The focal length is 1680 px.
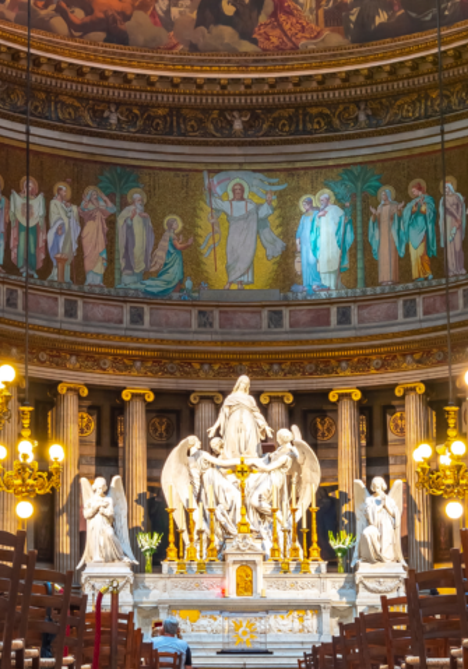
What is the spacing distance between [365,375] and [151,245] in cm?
491

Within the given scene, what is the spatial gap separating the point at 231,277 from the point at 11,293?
188 inches

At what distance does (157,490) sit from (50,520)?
7.49 feet

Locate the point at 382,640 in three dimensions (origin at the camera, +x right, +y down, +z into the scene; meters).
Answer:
(1.03, 2.11, 11.87)

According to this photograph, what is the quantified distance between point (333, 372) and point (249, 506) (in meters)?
4.55

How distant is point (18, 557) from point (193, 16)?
26.3 metres

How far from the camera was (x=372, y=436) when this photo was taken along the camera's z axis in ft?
107

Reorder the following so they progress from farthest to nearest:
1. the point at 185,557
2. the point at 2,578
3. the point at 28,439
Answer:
the point at 185,557 → the point at 28,439 → the point at 2,578

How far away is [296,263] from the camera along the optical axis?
3332 cm

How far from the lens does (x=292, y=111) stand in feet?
110

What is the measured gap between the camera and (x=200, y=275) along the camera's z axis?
109 ft

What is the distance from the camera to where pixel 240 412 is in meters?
29.3

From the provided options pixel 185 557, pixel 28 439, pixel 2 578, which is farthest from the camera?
pixel 185 557

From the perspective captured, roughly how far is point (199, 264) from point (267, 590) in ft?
27.7

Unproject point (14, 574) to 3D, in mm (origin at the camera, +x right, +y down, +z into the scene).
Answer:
(-1025, 1117, 7974)

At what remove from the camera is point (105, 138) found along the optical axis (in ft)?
107

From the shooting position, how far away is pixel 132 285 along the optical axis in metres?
32.7

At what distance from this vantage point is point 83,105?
3239 cm

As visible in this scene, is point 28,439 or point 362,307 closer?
point 28,439

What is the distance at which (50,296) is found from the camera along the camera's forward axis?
103ft

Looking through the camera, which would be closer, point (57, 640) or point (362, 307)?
point (57, 640)

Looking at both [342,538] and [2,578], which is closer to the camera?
[2,578]

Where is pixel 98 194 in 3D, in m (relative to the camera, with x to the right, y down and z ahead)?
(-2.64, -2.72, 32.64)
